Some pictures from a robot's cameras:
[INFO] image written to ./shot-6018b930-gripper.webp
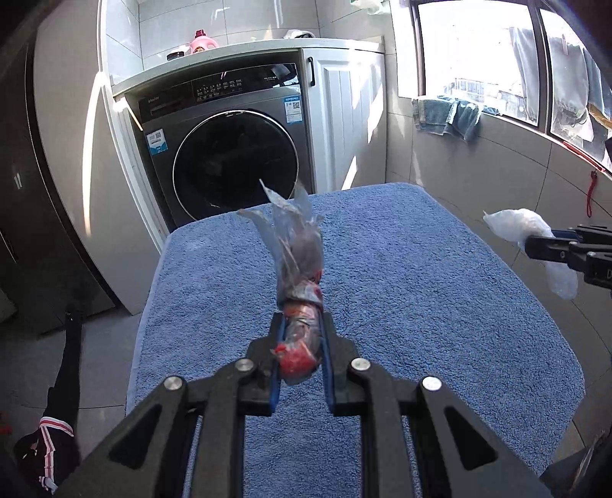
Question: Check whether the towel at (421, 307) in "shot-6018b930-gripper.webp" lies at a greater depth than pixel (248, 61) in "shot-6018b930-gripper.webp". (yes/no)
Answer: No.

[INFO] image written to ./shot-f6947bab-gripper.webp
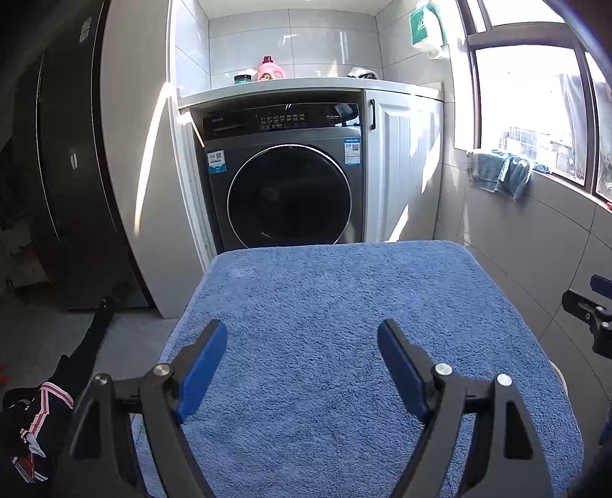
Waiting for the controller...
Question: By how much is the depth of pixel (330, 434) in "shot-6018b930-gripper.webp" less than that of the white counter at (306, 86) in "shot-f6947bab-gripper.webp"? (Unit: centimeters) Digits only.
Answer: 52.7

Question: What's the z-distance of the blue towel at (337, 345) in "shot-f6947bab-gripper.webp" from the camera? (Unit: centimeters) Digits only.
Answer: 29.3

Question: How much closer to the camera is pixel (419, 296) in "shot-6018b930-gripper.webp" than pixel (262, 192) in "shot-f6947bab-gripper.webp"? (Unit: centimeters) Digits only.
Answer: 56.1

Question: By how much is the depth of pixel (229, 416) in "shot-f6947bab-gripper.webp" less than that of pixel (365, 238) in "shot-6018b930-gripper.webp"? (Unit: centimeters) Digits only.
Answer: 16.9

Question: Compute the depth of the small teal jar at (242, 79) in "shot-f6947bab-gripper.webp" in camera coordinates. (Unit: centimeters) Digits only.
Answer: 102.5

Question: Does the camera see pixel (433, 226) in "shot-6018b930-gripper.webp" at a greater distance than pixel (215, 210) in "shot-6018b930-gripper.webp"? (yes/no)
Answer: No.

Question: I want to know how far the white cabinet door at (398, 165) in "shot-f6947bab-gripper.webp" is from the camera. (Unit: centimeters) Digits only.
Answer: 89.1

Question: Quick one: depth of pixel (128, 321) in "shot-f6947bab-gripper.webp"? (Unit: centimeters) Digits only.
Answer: 97.0

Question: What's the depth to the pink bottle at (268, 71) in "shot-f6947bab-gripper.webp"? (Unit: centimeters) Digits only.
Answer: 102.1

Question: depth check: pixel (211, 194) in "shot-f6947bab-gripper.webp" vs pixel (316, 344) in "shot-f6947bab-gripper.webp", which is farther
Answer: pixel (211, 194) in "shot-f6947bab-gripper.webp"

